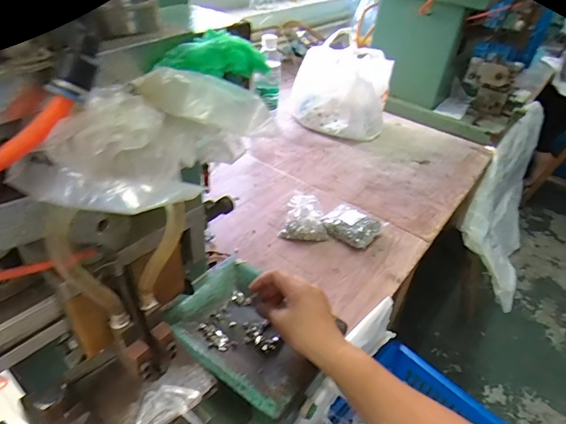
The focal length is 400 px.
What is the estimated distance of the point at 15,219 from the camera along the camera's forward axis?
16.3 centimetres

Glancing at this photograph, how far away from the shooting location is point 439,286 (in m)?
1.458

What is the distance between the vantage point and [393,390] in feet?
1.271

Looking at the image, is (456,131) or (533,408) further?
(533,408)

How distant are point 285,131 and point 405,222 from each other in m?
0.408

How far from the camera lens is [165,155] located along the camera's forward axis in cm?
15.6

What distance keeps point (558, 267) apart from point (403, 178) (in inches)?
61.20

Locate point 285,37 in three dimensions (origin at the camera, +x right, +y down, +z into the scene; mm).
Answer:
(8, -585, 1349)

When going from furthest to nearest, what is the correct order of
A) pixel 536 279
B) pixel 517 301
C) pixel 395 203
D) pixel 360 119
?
1. pixel 536 279
2. pixel 517 301
3. pixel 360 119
4. pixel 395 203

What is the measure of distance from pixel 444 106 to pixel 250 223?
0.769 metres

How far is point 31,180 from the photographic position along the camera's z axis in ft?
0.512

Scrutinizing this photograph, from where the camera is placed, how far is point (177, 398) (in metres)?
0.293

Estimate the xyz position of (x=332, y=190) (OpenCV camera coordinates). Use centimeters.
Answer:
(10.4, -4.4, 84.3)

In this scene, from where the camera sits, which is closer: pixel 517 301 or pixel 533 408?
pixel 533 408

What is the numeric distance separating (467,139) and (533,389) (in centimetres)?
94.7

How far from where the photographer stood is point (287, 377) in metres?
0.435

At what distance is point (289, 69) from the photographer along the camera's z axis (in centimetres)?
137.2

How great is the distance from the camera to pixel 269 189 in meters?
0.802

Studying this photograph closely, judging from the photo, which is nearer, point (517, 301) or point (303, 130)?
point (303, 130)

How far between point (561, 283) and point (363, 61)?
1.613 m

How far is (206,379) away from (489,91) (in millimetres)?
1032

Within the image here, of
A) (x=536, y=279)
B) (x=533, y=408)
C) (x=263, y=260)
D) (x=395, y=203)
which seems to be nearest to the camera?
(x=263, y=260)

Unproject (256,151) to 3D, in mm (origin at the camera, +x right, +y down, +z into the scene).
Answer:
(-64, -146, 974)
